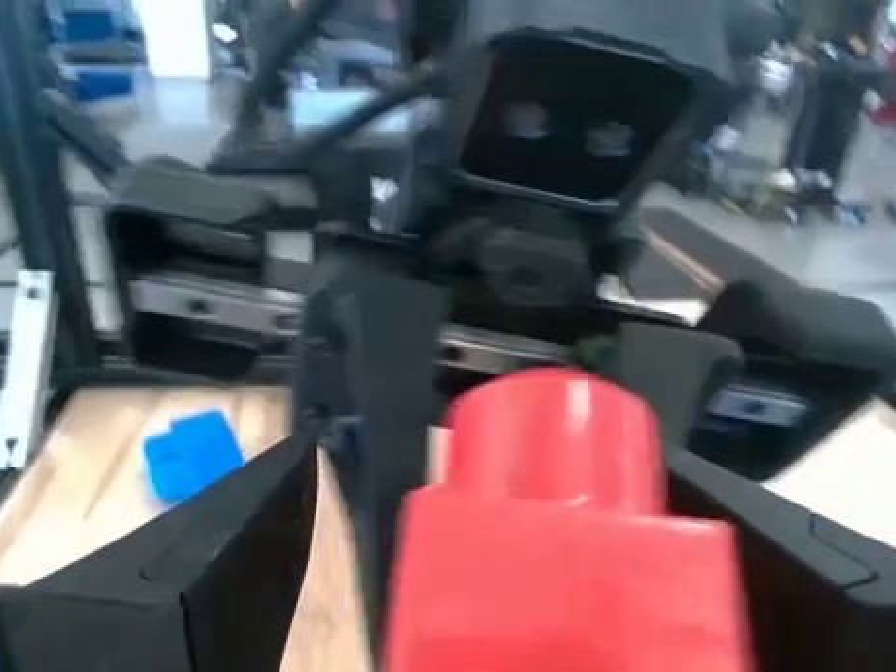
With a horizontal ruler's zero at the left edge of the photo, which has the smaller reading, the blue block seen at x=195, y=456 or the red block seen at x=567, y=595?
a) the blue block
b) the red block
a) the blue block
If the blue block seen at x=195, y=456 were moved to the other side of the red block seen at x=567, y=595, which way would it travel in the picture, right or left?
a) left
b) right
b) right
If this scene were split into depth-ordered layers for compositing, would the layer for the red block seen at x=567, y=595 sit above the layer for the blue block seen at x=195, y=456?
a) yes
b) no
a) yes
